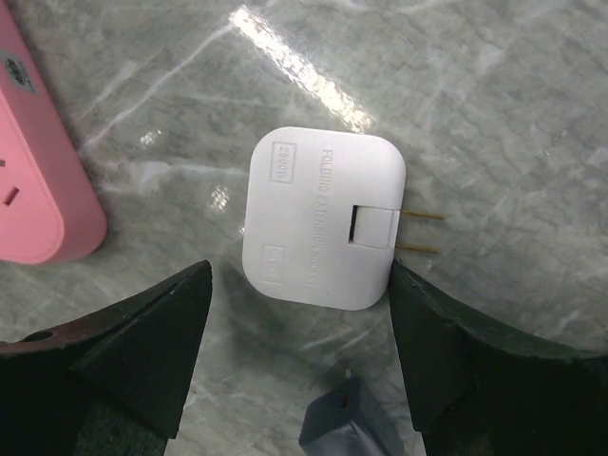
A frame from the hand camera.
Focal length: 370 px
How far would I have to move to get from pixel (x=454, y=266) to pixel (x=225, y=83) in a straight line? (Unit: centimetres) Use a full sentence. Pixel (x=454, y=266) and pixel (x=225, y=83) are 11.7 centimetres apart.
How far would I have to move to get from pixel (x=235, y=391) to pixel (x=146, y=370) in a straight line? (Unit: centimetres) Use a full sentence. Pixel (x=235, y=391) and pixel (x=146, y=370) are 8.6 centimetres apart.
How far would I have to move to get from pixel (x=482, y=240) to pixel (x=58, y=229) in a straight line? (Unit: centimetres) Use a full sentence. Pixel (x=482, y=240) and pixel (x=58, y=229) are 16.0 centimetres apart.
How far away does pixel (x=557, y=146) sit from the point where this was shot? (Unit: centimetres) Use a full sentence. The distance between the lens and pixel (x=557, y=146) is 13.6 centimetres.
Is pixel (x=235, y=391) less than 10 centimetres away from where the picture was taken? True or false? false
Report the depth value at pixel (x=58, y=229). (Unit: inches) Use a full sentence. Along the camera's viewing axis, pixel (x=58, y=229) is 5.4 inches out.
